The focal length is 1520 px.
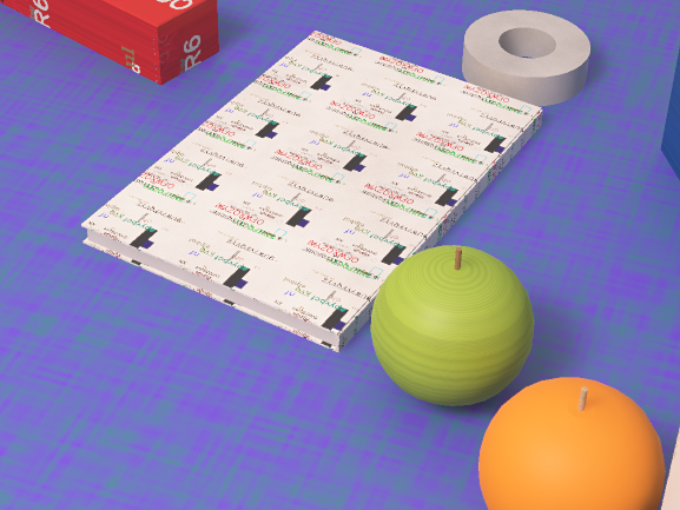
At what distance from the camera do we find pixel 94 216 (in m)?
0.725

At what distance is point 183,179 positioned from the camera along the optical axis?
748mm

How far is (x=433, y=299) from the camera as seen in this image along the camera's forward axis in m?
0.610

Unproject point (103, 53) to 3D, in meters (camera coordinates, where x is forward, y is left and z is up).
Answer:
(0.851, 0.132, 0.112)

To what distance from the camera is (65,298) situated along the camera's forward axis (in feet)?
2.285

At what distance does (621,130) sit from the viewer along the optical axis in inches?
31.80

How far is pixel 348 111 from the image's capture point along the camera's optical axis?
2.613ft

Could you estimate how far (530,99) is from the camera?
32.28 inches

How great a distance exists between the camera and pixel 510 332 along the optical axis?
2.012 ft

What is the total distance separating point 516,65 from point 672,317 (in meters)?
0.191

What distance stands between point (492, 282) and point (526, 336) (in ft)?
0.089

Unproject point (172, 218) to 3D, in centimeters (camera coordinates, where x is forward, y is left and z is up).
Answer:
(72.4, 7.9, 1.7)

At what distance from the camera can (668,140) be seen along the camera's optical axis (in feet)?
2.566

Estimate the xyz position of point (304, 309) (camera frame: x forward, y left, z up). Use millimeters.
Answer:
(676, 16, -24)

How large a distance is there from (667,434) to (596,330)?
6.8 cm
